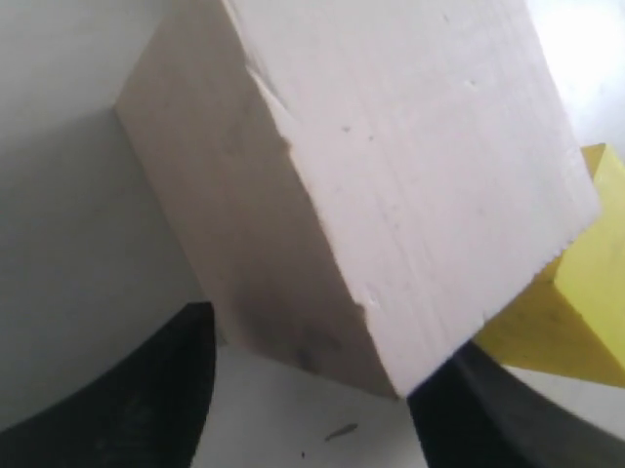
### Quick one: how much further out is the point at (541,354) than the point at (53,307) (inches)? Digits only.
2.1

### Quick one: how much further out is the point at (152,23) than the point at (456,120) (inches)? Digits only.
2.1

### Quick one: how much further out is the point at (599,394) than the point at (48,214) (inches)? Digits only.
4.8

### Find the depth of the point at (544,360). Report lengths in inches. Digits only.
7.1

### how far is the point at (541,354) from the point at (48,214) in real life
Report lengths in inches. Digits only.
6.7

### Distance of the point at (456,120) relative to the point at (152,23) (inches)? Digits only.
4.0

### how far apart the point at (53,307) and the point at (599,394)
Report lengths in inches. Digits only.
10.1

